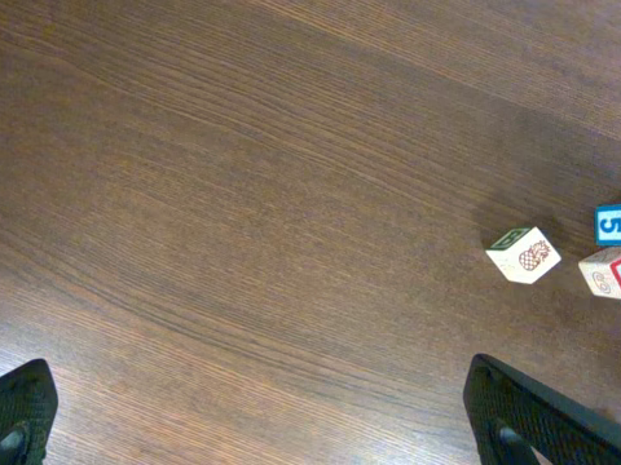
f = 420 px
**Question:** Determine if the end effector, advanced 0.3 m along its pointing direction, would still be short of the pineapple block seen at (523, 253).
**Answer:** No.

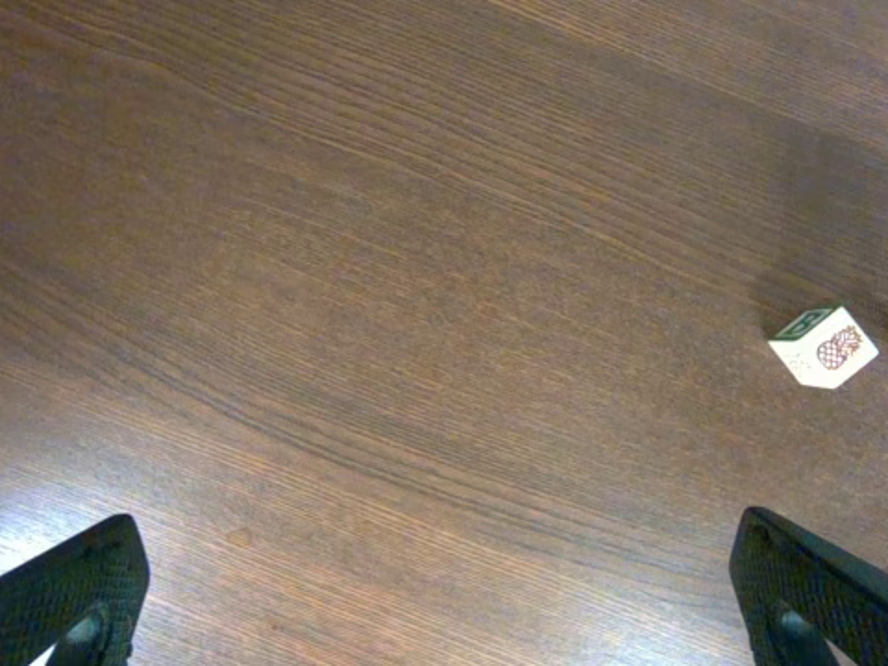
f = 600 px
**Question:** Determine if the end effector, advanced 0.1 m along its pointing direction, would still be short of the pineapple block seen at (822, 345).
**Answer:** Yes.

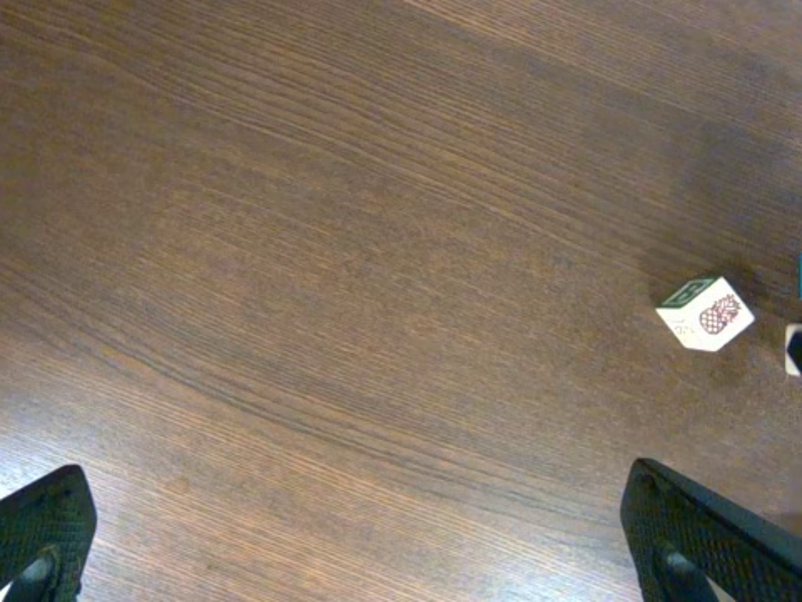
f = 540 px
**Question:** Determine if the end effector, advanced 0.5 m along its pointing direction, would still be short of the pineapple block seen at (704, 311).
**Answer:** No.

